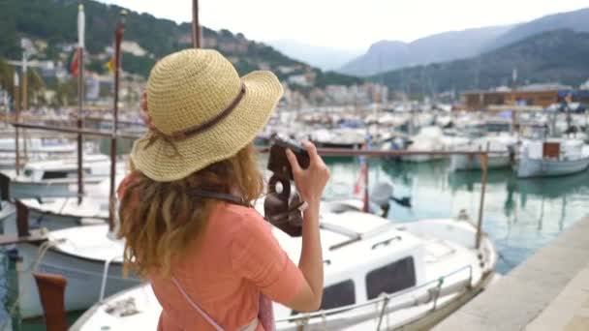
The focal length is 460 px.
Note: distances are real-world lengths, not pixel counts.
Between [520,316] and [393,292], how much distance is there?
10.4ft

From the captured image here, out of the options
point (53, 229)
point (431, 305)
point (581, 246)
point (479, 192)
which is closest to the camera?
point (581, 246)

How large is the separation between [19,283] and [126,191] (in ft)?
31.5

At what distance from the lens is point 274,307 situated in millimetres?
5105

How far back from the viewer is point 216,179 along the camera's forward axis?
1.36 metres

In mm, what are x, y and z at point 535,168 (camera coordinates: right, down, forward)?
(15477, 218, 29547)

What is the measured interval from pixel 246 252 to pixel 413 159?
3713 cm

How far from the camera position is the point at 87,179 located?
17.5m

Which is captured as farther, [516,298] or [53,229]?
[53,229]

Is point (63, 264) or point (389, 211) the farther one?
point (389, 211)

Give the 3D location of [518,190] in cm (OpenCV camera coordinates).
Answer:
(1321, 146, 2708)

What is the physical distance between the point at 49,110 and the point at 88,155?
53094 mm

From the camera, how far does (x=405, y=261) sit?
6.35 metres

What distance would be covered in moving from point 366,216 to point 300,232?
19.6 feet

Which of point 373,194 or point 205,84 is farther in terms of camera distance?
point 373,194

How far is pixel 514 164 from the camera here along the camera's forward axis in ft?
106

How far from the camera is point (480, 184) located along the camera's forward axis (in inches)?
1163

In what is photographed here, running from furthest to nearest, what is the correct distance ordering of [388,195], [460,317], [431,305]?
[388,195], [431,305], [460,317]

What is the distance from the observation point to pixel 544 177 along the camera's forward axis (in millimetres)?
30078

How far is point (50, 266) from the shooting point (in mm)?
8625

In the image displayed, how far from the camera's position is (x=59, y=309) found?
4863 millimetres

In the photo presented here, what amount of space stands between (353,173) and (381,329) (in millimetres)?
27436

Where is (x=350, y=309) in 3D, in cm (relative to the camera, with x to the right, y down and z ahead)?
(66, 169, 541)
